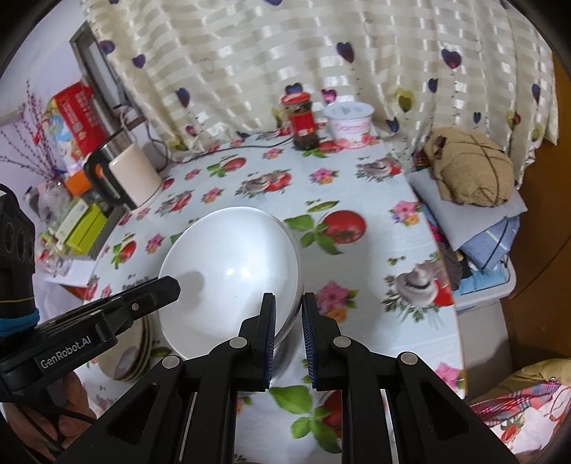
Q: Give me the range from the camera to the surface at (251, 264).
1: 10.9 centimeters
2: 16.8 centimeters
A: 2: 16.8 centimeters
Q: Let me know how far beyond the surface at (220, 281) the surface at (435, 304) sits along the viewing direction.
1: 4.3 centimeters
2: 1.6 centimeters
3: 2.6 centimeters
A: 1: 4.3 centimeters
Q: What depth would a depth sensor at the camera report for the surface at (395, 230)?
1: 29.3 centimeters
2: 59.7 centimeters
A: 1: 29.3 centimeters
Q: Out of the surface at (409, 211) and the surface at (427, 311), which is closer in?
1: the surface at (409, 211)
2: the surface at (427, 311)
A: 2: the surface at (427, 311)
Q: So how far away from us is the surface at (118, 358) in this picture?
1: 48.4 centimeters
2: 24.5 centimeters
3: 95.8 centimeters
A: 2: 24.5 centimeters
